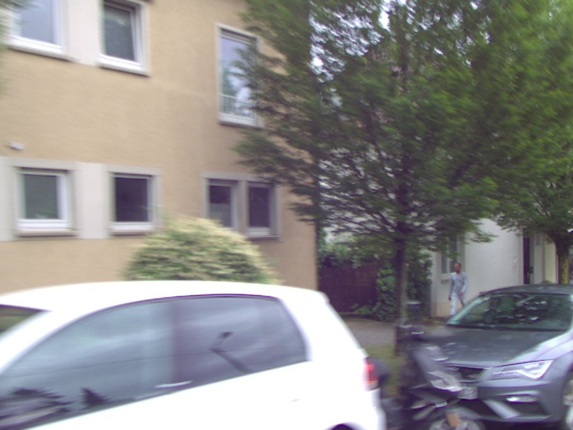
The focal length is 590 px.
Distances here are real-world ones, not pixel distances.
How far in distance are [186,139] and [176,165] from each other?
0.53 meters

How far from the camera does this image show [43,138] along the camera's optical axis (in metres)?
8.75

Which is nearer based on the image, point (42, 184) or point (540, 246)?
point (42, 184)

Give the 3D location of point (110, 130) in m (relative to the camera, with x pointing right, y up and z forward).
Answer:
(-2.94, 1.35, 9.65)

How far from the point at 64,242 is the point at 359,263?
9.42 meters

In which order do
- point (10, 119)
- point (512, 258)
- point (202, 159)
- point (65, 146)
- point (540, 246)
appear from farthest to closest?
point (540, 246) > point (512, 258) > point (202, 159) > point (65, 146) > point (10, 119)

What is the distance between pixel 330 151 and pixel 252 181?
2.67 meters

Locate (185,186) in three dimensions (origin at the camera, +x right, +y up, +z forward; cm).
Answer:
(-188, 52, 1075)

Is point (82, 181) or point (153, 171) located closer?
point (82, 181)

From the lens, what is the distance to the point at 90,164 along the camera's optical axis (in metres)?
9.32

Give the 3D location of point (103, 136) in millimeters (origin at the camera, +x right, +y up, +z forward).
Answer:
(-3021, 1239, 9525)

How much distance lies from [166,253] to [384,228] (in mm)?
5513

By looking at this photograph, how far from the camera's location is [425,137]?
7.74 metres

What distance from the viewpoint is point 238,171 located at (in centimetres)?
1166

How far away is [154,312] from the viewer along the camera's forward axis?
9.58 feet

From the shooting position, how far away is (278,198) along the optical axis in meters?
12.6

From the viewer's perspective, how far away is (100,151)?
31.0 feet

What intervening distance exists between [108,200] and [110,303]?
885 centimetres

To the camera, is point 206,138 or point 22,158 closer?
point 22,158

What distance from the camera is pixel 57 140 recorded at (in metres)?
8.92

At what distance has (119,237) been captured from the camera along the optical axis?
31.6 ft

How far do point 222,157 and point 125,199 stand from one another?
2.09 m

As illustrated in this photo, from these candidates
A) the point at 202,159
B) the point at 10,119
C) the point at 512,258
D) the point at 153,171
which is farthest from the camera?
the point at 512,258
